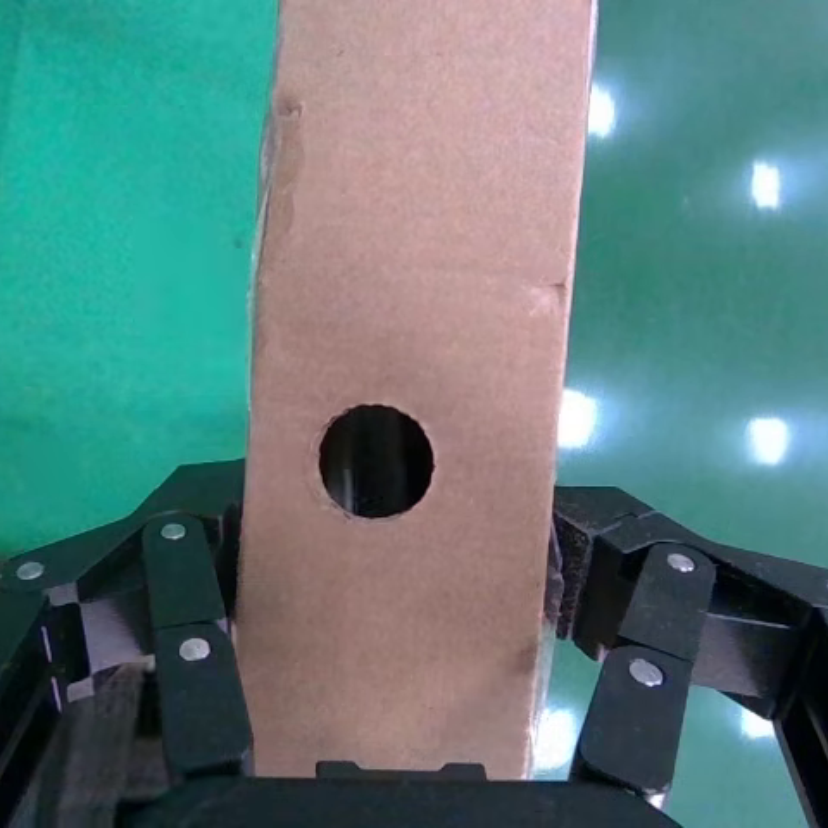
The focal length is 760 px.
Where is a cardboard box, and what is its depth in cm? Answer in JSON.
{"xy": [428, 119], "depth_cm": 11.2}
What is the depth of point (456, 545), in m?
0.117
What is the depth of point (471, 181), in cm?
11.2
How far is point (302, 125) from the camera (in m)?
0.112
